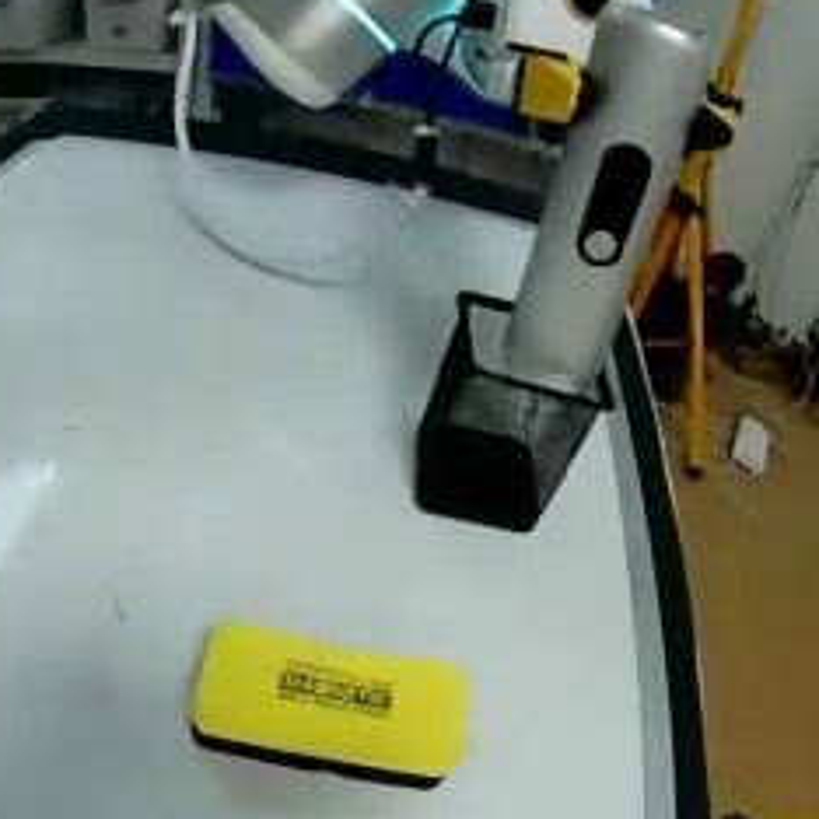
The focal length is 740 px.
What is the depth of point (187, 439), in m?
0.413
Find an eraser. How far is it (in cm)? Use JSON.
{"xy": [330, 708], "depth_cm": 28.4}
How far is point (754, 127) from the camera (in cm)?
183.6
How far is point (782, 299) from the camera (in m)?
2.202
